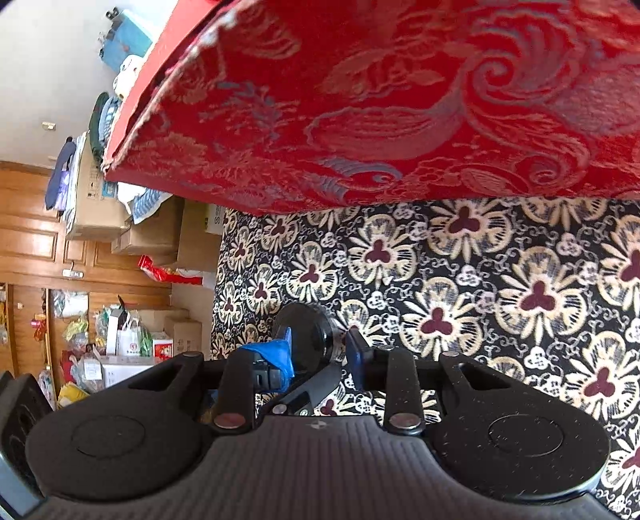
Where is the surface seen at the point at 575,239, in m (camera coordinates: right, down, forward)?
(0.108, -0.010, 0.092)

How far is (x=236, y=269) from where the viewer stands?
25.5 centimetres

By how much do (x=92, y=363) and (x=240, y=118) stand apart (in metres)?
1.791

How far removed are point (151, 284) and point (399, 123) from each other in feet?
8.297

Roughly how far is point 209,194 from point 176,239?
3.574 ft

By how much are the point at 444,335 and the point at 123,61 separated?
1005 millimetres

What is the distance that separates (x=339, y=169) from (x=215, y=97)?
6.1cm

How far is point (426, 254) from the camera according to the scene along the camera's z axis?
0.467 ft

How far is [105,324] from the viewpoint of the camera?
5.621 ft

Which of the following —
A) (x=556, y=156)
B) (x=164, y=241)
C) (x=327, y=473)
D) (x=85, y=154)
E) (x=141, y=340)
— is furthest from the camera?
(x=141, y=340)

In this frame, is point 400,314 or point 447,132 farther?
point 400,314

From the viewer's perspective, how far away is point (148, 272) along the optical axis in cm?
139.1

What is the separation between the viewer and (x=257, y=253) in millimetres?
235

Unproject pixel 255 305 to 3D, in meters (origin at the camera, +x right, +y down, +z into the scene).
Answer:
(-0.051, 0.034, 0.230)

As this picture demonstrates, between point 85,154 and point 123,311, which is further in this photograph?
point 123,311

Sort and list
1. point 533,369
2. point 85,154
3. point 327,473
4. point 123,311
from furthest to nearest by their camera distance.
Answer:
point 123,311 > point 85,154 > point 533,369 > point 327,473

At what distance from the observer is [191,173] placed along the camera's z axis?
0.127 meters

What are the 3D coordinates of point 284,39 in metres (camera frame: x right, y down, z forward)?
(-0.007, -0.041, 0.043)

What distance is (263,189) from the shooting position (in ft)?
0.495

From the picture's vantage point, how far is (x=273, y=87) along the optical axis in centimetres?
6.1

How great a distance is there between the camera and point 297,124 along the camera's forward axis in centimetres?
7.9

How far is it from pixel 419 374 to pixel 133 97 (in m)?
0.223

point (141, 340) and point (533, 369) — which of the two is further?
point (141, 340)
